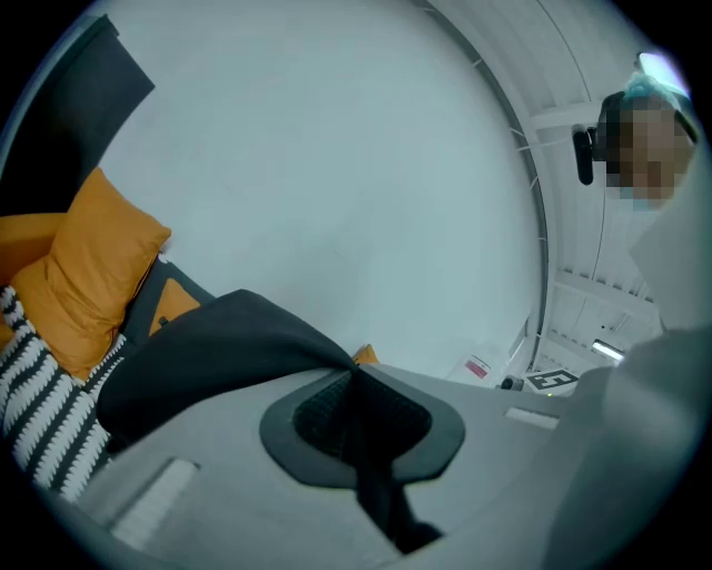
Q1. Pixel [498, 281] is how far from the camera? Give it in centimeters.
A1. 104.1

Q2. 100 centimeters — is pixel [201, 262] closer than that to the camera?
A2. Yep

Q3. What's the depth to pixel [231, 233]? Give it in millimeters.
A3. 433

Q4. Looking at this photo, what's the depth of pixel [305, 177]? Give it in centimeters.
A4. 47.0

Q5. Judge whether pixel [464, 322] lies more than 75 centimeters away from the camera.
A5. Yep

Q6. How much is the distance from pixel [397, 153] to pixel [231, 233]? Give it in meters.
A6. 0.658

